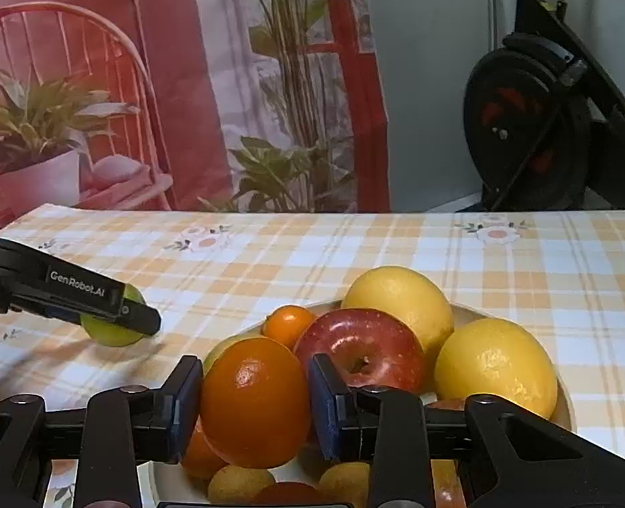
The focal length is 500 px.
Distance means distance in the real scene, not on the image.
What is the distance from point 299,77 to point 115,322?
2.427 feet

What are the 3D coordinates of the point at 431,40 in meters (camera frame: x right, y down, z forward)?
(0.377, -0.646, 1.404)

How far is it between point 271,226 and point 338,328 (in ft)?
0.927

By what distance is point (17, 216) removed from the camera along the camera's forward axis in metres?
0.672

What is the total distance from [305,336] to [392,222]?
10.18 inches

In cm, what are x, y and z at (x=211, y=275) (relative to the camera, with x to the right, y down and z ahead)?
(-8.3, 1.8, 40.9)

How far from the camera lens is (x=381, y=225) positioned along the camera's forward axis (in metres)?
0.454

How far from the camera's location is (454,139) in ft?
5.039

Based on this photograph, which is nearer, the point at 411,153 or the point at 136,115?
the point at 136,115

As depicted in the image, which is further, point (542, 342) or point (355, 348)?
point (542, 342)

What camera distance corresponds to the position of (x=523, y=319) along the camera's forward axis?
0.300 metres

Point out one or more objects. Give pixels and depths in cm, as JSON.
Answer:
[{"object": "bowl", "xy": [562, 400], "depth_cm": 19.6}, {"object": "orange", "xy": [255, 400], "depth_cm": 12.2}]

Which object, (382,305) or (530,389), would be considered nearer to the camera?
(530,389)

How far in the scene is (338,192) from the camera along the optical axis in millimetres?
1043

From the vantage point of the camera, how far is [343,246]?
16.80 inches

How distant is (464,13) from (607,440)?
59.31 inches

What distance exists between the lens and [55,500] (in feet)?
0.679

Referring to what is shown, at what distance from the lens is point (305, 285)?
1.232 feet
